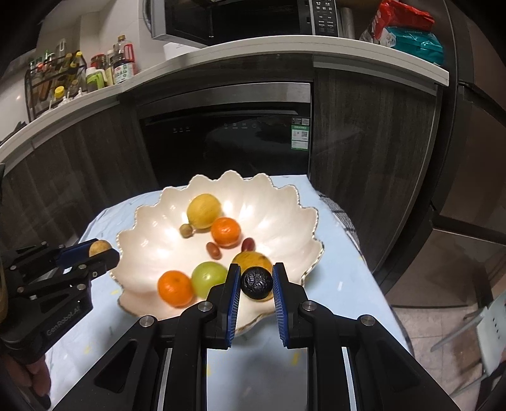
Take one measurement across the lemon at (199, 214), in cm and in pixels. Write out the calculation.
Physical size ≈ 5.8 cm
Edge pixels: (191, 224), (215, 197)
Size in the image = √((215 − 191)² + (224 − 197)²) = 36 px
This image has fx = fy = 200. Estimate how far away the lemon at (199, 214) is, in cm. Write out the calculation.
Depth = focal length × physical size / size in the image = 200 × 5.8 / 36 = 32.2 cm
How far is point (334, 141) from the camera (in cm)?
41.8
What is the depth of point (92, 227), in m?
0.346
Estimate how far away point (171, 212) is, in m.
0.316
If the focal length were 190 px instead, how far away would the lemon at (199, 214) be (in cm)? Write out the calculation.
Depth = focal length × physical size / size in the image = 190 × 5.8 / 36 = 30.6 cm
